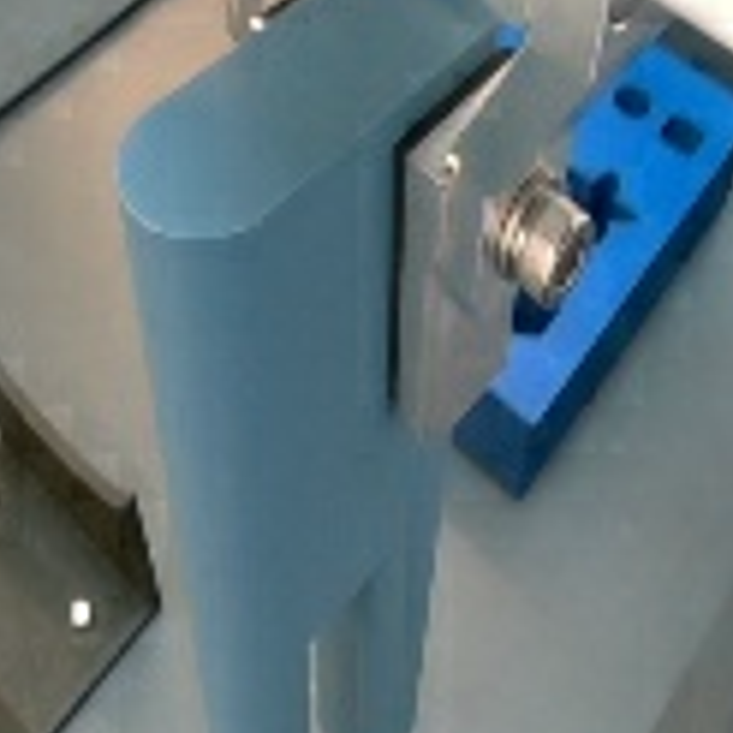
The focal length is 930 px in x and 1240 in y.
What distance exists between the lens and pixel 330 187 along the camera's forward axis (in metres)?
0.11

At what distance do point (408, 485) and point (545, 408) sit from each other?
0.970 ft

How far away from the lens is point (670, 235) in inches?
20.14

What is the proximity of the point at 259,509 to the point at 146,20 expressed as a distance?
0.59 metres

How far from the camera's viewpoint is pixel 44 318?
1.765 feet

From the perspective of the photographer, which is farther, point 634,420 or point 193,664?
point 634,420

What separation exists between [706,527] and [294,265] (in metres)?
0.41

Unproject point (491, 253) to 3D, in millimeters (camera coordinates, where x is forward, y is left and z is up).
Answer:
(122, -16, 11)

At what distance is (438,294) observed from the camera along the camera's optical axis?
12.6 centimetres

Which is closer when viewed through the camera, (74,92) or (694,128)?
(694,128)

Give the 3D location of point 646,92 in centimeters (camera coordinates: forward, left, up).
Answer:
(56.5, -16.4, 11.9)

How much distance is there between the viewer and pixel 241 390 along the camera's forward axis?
0.12 metres

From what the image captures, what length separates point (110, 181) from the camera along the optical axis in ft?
1.95

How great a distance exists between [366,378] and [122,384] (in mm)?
402

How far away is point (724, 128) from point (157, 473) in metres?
0.35

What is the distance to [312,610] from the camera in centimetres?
15.8

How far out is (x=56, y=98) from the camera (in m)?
0.63

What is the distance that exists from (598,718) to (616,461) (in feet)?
0.37

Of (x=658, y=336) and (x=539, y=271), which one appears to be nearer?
(x=539, y=271)

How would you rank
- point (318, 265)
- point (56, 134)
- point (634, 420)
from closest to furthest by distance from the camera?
point (318, 265)
point (634, 420)
point (56, 134)

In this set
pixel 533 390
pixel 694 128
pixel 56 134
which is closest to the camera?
pixel 533 390

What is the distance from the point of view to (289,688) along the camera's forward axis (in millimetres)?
164

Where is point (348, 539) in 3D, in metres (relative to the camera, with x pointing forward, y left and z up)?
(0.157, 0.003, -0.022)
